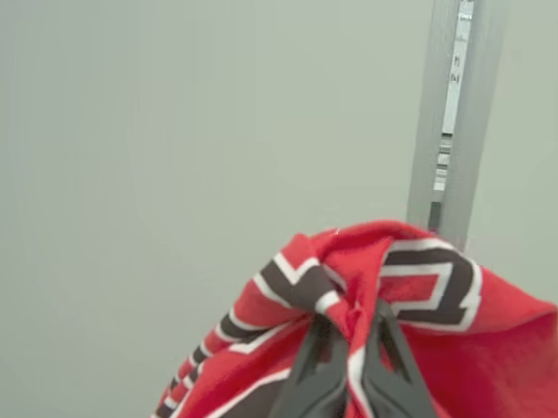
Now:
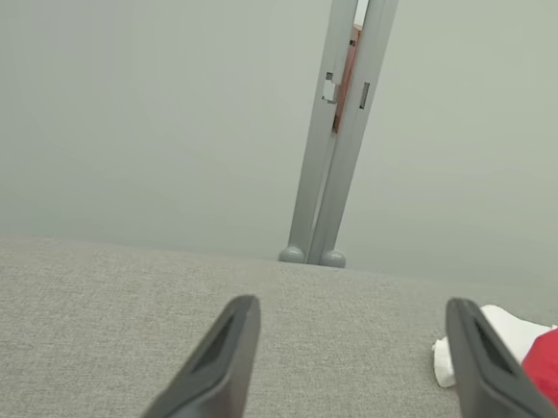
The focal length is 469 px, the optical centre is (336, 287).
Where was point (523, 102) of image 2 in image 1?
out of view
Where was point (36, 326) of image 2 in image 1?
out of view
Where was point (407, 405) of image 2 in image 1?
out of view
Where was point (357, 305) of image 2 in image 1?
out of view
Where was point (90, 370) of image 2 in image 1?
out of view
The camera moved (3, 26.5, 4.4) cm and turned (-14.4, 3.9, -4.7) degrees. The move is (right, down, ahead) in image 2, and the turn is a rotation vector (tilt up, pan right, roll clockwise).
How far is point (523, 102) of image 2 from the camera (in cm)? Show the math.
Match in image 1: out of view, so can't triangulate
Estimated depth ≈ 70.0 cm
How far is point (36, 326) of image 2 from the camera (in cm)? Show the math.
Match in image 1: out of view, so can't triangulate
Estimated depth ≈ 28.2 cm
